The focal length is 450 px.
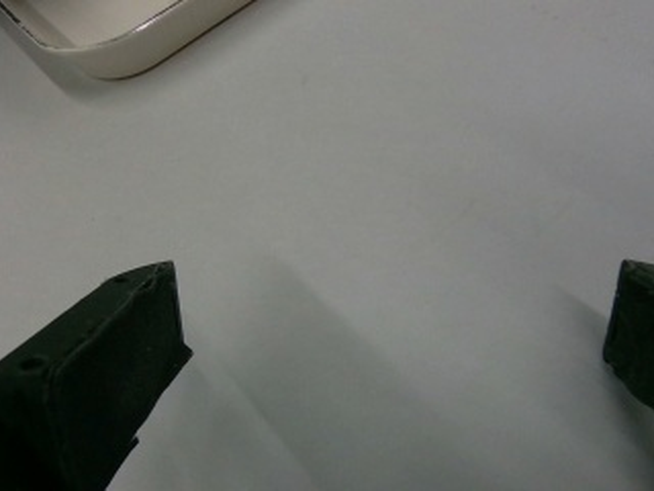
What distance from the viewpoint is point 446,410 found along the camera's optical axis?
0.093 metres

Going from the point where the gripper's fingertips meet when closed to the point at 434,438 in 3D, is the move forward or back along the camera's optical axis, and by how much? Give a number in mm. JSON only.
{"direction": "back", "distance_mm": 21}

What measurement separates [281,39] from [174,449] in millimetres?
145

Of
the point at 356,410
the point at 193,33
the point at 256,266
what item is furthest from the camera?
the point at 193,33

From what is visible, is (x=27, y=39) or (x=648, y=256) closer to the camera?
(x=648, y=256)

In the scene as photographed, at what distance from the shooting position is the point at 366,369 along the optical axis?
0.101m

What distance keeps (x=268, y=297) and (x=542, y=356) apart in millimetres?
66

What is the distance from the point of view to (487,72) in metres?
0.142

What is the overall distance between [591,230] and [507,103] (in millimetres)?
49

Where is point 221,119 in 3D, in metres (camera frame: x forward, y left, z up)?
(0.155, 0.036, 0.043)

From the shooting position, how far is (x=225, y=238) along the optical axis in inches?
5.04

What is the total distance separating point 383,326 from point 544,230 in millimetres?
48

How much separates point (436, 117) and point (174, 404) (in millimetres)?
108

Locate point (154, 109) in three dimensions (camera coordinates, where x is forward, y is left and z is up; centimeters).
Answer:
(16.4, 6.2, 4.9)

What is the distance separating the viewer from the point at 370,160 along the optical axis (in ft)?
0.435

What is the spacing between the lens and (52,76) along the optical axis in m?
0.187

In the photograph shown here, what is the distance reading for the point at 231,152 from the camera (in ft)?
0.477

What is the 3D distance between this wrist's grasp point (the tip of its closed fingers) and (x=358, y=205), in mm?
23

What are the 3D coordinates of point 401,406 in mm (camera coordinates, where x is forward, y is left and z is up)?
(95, -16, -35)

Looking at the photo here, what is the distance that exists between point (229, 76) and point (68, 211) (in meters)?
0.072

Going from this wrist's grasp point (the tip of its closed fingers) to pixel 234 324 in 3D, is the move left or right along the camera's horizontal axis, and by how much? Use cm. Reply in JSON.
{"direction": "left", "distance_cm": 3.8}

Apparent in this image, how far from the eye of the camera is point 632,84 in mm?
128

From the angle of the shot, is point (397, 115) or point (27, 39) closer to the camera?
point (397, 115)

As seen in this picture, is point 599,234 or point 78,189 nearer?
point 599,234

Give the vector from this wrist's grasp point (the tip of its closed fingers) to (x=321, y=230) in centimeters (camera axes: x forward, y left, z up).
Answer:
(1.1, 1.6, 1.1)

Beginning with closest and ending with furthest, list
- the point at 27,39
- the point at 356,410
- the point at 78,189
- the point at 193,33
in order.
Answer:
the point at 356,410
the point at 78,189
the point at 193,33
the point at 27,39

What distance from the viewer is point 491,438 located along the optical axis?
0.290ft
